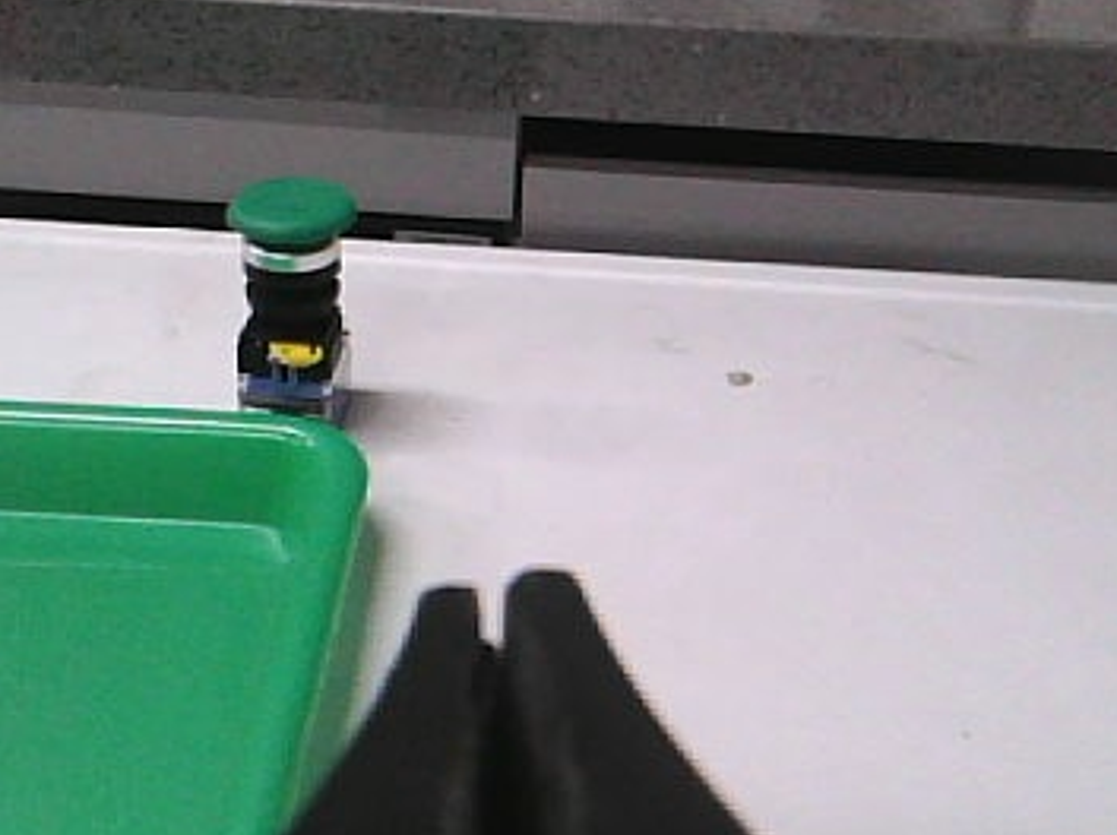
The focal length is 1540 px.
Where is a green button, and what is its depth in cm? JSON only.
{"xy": [283, 213], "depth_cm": 45.9}
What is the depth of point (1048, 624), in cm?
42.0
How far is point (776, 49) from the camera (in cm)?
57.4
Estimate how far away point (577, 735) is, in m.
0.089
